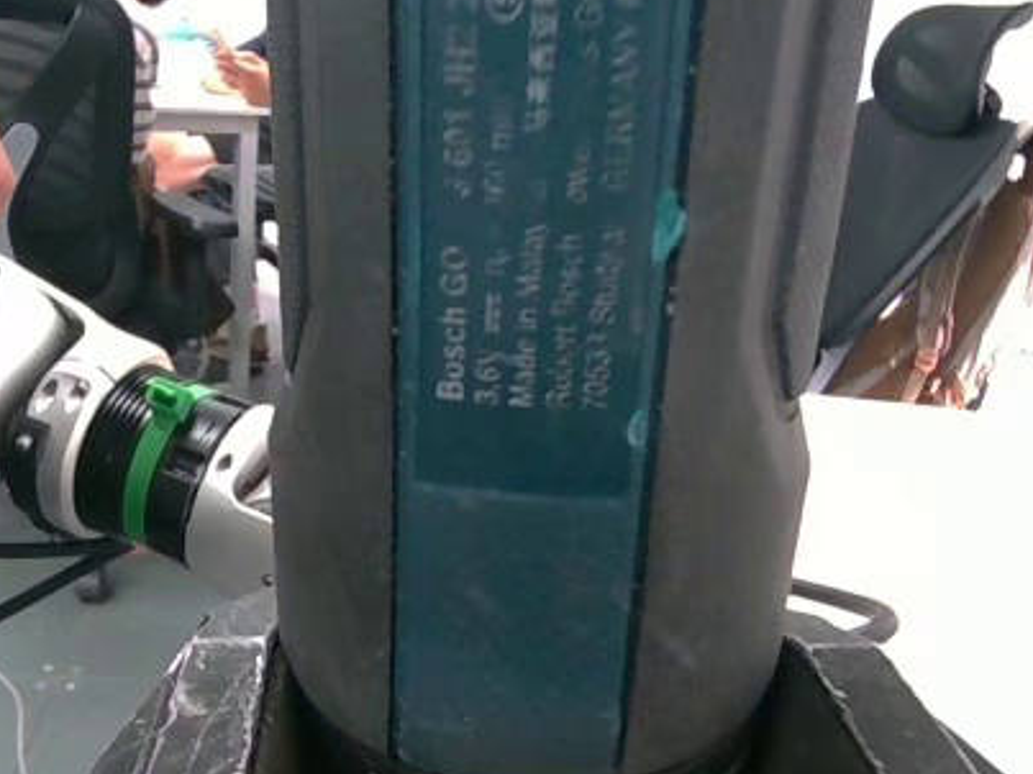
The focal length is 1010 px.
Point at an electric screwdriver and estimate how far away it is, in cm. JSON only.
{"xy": [565, 114], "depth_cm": 5.5}
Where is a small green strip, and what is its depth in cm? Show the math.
Location: (173, 398)
Edge pixels: (123, 519), (182, 385)
Size in the image = sqrt((182 - 123)^2 + (519 - 385)^2) = 146 px
Physical size: about 4.2 cm
Distance from the camera = focal length * physical size / size in the image = 1010 * 4.2 / 146 = 29.1 cm
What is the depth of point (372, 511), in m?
0.064
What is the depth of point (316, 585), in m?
0.069
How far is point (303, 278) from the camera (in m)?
0.063
